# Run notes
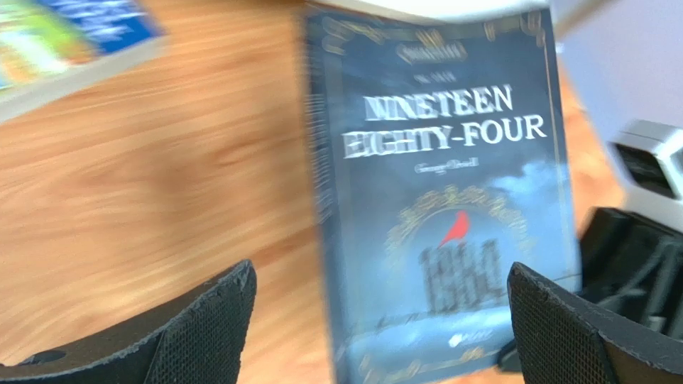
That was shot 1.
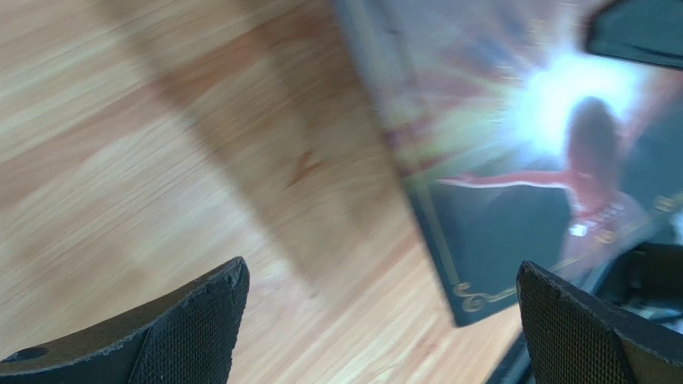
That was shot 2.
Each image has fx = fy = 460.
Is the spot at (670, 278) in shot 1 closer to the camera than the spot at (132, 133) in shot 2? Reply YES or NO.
NO.
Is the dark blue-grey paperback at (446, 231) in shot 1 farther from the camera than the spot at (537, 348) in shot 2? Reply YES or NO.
YES.
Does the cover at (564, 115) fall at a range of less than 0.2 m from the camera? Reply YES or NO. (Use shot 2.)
YES.
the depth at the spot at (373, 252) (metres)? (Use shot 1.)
0.242 m.
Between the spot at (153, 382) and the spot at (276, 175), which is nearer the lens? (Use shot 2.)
The spot at (153, 382).
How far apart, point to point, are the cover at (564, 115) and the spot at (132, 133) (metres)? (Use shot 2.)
0.175 m.
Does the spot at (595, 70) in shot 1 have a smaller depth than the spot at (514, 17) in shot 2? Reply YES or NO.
NO.
